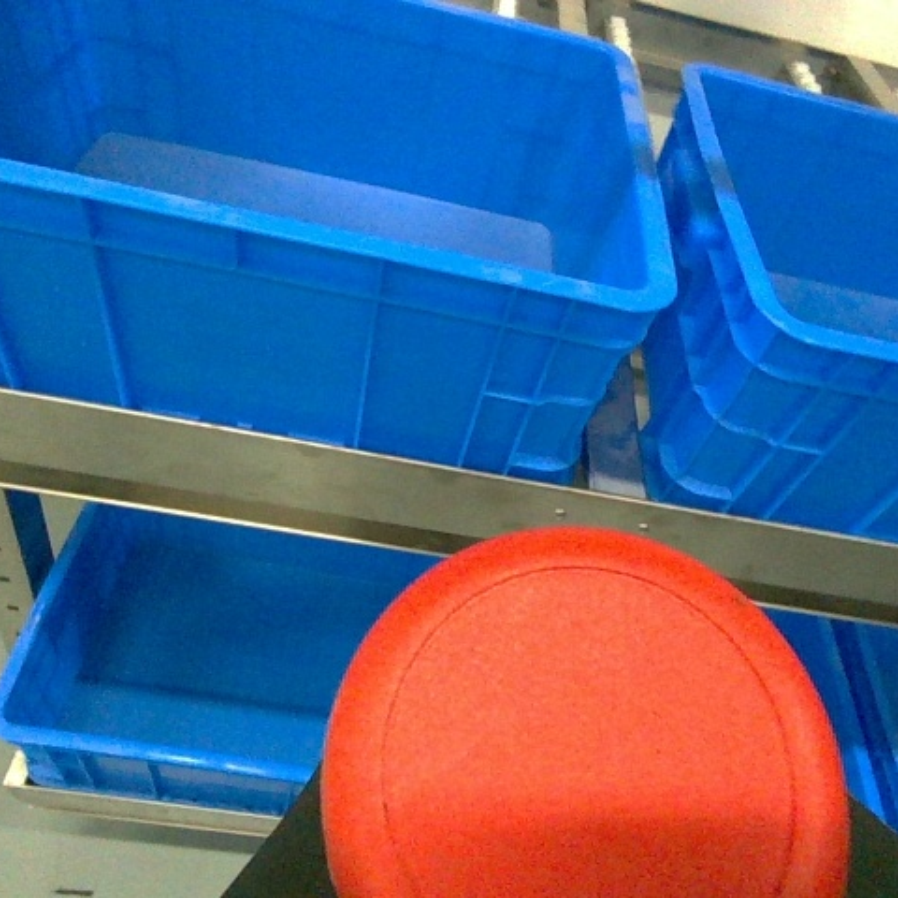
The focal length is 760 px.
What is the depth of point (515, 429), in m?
0.43
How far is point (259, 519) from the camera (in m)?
0.51
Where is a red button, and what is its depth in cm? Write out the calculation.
Location: (571, 719)
Opposite edges: (333, 712), (824, 712)
Apparent size = 824 - 333 = 491 px
Real size ≈ 4.6 cm
Distance from the camera = focal length × real size / apparent size = 760 × 4.6 / 491 = 7.1 cm
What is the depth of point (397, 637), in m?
0.06
